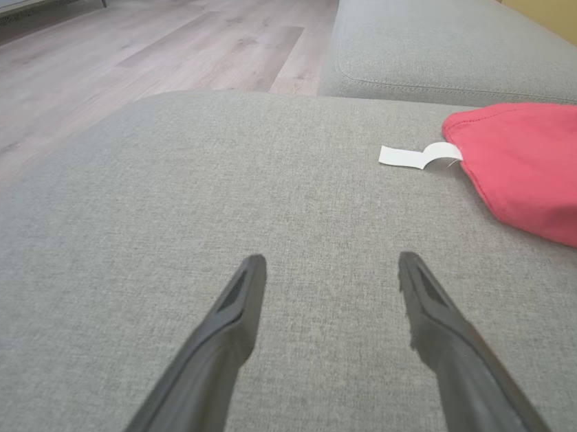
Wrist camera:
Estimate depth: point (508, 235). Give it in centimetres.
18.7
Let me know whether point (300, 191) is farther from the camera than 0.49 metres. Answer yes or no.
No.
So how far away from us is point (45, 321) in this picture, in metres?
0.173
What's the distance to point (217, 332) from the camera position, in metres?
0.077
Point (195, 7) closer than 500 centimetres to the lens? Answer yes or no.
Yes.
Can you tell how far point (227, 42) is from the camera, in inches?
73.8
